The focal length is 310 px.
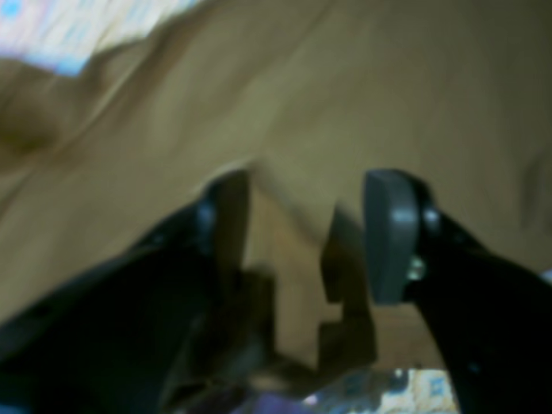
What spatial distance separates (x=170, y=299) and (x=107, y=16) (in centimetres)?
19.7

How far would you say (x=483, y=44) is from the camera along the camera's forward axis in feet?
0.826

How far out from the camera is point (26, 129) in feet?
0.581

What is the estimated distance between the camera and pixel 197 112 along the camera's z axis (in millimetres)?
199

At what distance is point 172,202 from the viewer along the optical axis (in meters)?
0.179

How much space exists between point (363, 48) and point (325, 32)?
0.031m

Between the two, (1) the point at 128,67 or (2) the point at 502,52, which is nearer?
(1) the point at 128,67

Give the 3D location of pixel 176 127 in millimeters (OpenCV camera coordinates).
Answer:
(-57, -46, 193)

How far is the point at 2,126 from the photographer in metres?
0.174

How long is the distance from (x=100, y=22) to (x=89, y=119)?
64mm

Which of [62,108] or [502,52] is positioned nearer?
[62,108]

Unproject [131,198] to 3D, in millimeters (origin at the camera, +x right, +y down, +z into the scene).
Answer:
(-75, -5, 176)

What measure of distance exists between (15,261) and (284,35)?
0.204 meters

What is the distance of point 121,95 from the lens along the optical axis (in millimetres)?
189

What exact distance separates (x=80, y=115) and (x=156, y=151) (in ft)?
0.141

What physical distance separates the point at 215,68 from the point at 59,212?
0.121 metres

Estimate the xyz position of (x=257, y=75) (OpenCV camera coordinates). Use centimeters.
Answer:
(-1.2, -9.0, 21.8)

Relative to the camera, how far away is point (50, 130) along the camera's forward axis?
7.09 inches

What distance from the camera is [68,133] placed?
181mm

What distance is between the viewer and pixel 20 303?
152 millimetres
